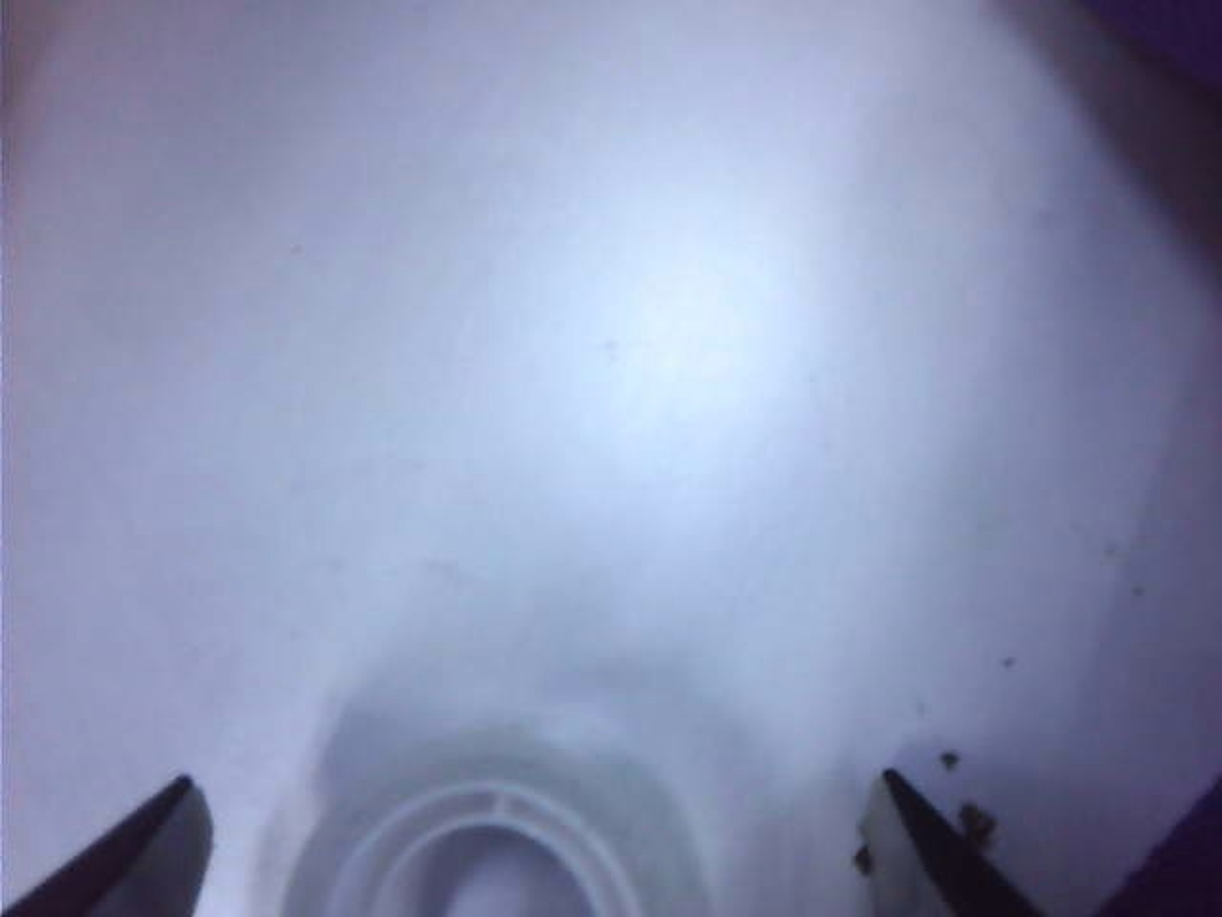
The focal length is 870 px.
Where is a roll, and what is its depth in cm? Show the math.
Pixel: (501, 841)
Edges: (319, 823), (682, 823)
Size in pixels = 682 - 319 = 363 px
Physical size ≈ 4.6 cm
Depth = focal length · physical size / size in pixels = 870 · 4.6 / 363 = 11.0 cm
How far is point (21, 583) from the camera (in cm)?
12.3
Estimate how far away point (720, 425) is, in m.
0.110
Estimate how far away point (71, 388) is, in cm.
12.7
